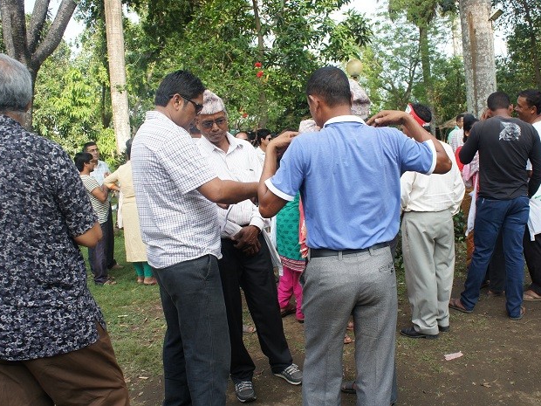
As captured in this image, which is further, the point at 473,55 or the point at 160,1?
the point at 160,1

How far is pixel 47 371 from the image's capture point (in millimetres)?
2307

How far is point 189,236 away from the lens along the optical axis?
2856 mm

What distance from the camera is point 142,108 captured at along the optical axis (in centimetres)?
2576

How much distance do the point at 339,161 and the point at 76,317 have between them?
137cm

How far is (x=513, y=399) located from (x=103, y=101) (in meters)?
27.0

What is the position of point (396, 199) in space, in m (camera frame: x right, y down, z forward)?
(0.63, -0.02, 2.66)

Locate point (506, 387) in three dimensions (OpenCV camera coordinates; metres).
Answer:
(1.66, 1.30, 3.72)

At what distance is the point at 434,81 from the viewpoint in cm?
2721

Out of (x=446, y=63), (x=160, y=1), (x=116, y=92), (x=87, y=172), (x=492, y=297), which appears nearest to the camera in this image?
(x=492, y=297)

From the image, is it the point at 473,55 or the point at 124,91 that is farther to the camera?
the point at 124,91

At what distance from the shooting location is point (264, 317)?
3.84 meters

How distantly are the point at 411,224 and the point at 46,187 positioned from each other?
318cm

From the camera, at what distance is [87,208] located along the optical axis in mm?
2372

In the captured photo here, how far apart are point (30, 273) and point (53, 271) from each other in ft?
0.29

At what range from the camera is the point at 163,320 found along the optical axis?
567 cm

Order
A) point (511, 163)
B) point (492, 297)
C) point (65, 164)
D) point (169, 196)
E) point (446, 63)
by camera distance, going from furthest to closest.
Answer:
point (446, 63) → point (492, 297) → point (511, 163) → point (169, 196) → point (65, 164)

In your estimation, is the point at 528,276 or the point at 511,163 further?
the point at 528,276

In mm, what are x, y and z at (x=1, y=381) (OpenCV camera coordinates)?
(-1172, 776, 2342)

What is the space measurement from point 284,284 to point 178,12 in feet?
28.8

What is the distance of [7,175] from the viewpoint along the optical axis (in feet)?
7.11

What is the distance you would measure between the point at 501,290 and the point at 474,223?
1.09 m

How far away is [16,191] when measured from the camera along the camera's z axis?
2175 millimetres
